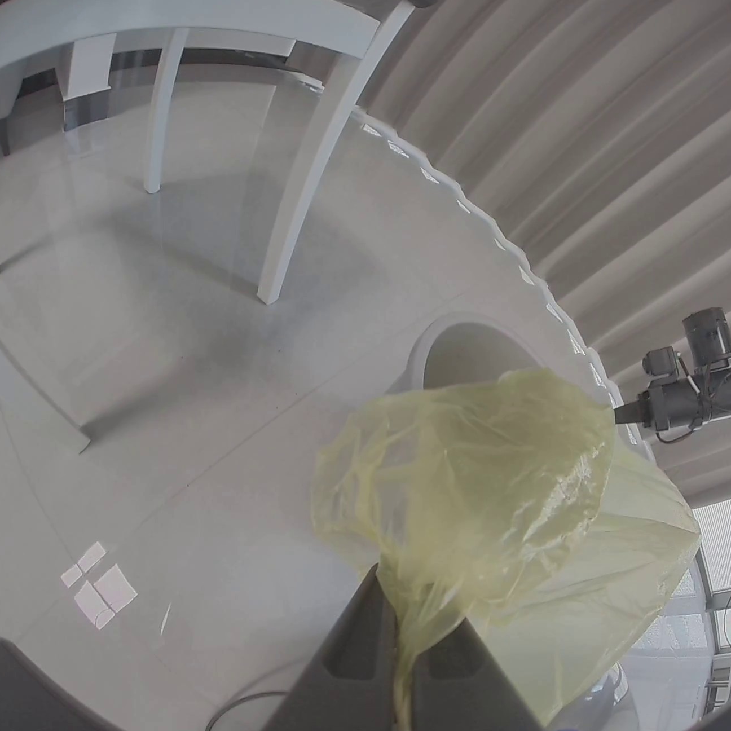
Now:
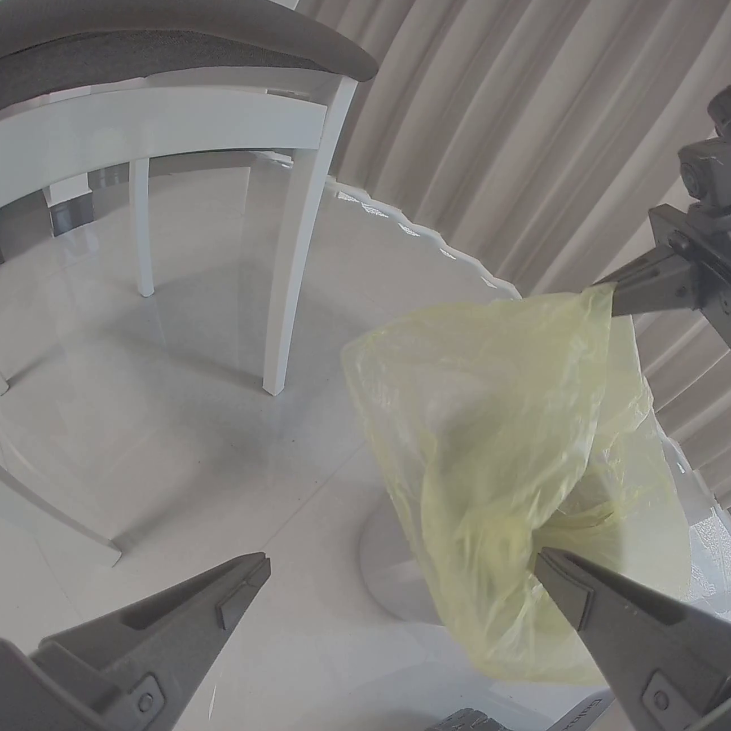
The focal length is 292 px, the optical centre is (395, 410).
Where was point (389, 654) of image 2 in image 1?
[344, 575]
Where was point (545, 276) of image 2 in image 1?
[556, 250]
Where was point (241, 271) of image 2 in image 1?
[252, 181]
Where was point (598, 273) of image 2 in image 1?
[610, 259]
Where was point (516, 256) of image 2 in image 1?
[531, 225]
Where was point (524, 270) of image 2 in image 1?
[538, 240]
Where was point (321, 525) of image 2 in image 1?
[295, 438]
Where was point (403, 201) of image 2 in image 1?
[428, 145]
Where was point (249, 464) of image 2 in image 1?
[232, 367]
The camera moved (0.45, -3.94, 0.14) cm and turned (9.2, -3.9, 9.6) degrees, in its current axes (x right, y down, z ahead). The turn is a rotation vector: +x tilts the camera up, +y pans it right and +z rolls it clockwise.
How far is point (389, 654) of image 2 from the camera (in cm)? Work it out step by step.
Same point in image 1: (344, 575)
Lens distortion: too large to triangulate
Estimated depth: about 30.4 cm
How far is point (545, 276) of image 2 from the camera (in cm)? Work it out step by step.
Same point in image 1: (556, 250)
Lens distortion: too large to triangulate
Estimated depth: about 103.1 cm
